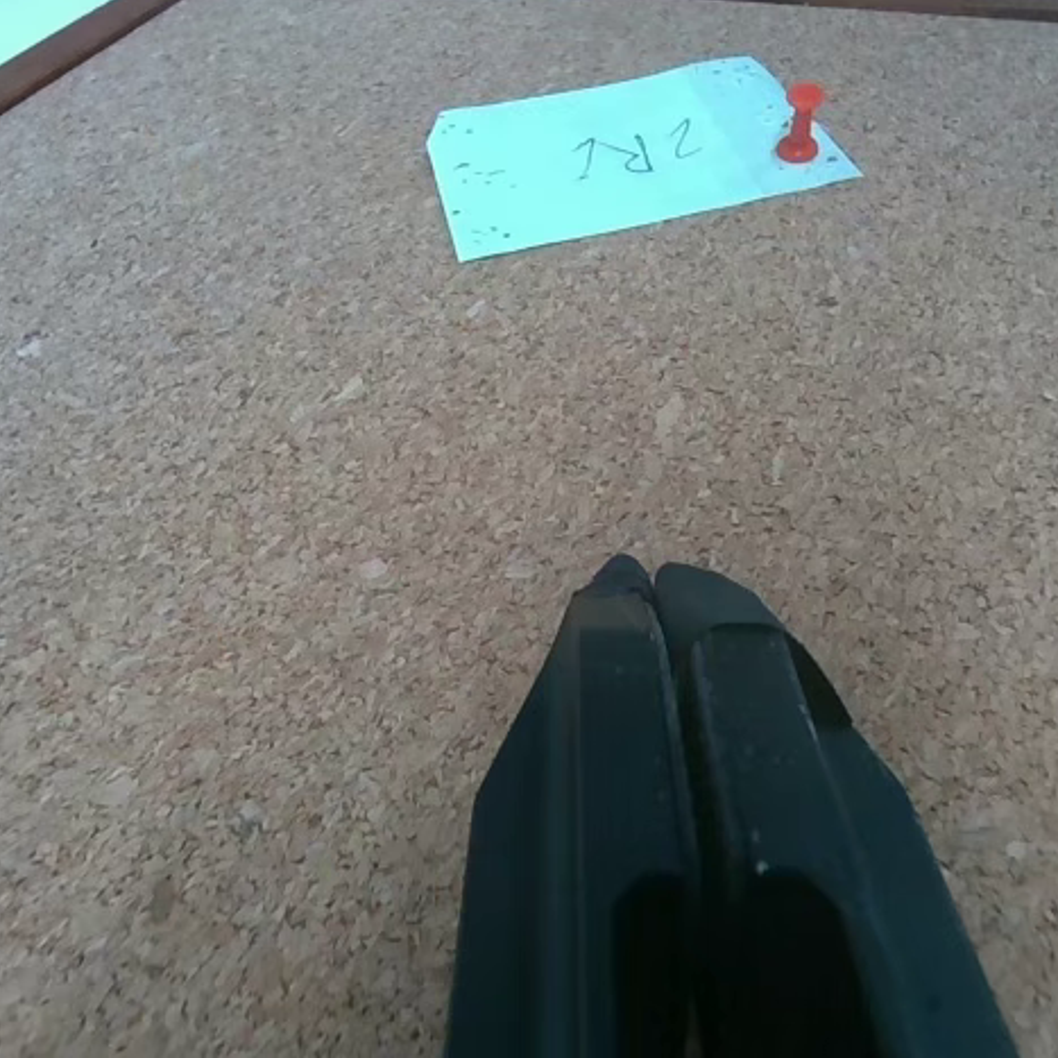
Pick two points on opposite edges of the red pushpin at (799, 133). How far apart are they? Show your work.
Actual span ~ 1.5 cm
Edges: (795, 165), (806, 81)
Apparent span = sqrt((806 - 795)**2 + (165 - 81)**2) = 85 px
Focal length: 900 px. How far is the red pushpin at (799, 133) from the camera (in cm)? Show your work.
Distance from the camera = focal length * actual span / apparent span = 900 * 1.5 / 85 = 15.9 cm
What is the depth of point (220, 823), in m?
0.095
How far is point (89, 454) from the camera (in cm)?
13.3
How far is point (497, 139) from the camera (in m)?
0.183
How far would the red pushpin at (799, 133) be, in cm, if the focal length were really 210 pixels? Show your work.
Distance from the camera = focal length * actual span / apparent span = 210 * 1.5 / 85 = 3.7 cm
